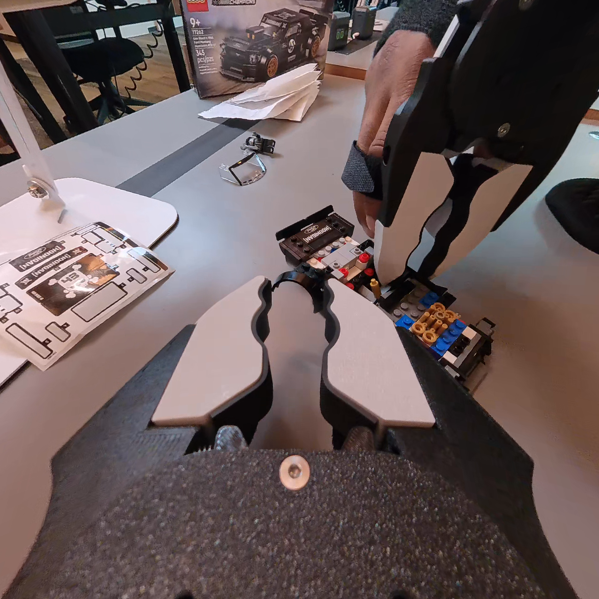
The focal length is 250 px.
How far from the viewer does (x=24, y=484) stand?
0.128 meters

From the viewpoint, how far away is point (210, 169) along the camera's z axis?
313mm

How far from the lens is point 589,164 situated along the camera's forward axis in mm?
349

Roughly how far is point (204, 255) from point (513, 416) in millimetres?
255

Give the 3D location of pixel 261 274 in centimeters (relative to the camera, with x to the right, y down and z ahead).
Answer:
(-3.3, -2.2, 21.6)

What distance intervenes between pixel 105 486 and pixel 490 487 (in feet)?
0.252

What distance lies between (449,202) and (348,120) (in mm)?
340

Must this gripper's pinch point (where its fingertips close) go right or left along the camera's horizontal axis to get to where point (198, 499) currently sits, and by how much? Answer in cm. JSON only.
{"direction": "left", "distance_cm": 1.7}

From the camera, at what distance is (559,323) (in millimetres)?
196

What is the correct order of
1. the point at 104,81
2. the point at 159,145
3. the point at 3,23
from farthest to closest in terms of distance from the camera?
the point at 104,81, the point at 3,23, the point at 159,145

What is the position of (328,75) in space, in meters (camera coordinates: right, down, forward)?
(0.066, -0.499, 0.559)

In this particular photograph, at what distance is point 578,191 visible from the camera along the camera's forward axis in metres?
0.273

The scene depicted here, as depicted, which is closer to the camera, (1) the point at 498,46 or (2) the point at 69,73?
(1) the point at 498,46

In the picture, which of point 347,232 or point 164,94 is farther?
point 164,94

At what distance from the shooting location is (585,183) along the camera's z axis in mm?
280

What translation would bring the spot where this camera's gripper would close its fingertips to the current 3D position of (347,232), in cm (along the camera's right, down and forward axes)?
(4.1, -4.7, 6.8)

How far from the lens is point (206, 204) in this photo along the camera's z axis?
0.888ft

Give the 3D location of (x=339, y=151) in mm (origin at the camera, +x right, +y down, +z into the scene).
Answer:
(56, -207, 351)

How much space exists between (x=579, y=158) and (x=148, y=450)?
0.580m

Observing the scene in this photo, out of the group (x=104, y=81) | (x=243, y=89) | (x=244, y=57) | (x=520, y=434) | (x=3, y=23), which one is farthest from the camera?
(x=104, y=81)

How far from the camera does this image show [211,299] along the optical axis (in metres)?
0.199

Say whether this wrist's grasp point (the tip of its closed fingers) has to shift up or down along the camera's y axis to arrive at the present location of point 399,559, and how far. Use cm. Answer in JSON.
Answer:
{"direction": "down", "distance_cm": 5.0}

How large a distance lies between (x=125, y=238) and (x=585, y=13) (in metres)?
0.289

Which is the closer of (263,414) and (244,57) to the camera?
(263,414)

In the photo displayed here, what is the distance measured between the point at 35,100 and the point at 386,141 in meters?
2.039

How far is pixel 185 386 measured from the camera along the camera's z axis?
0.069 meters

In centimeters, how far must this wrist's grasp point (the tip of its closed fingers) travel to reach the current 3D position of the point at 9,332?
19.0
